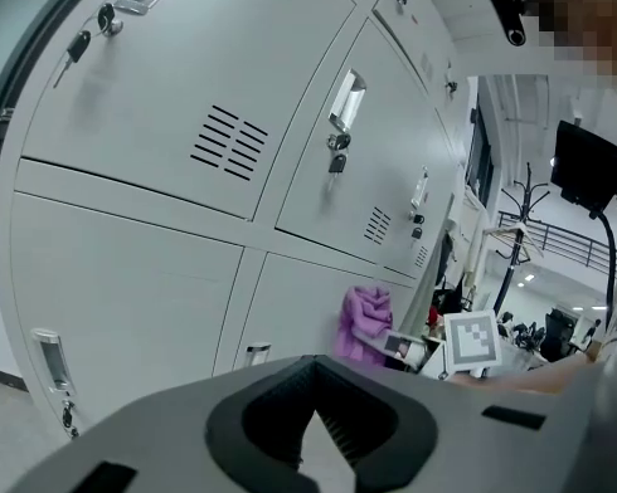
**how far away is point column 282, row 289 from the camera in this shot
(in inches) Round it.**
11 inches

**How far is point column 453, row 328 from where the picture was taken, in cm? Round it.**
17 centimetres

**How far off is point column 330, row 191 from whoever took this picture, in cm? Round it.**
27 centimetres

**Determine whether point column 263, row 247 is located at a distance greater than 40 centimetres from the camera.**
no

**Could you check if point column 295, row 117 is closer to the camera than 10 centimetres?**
no

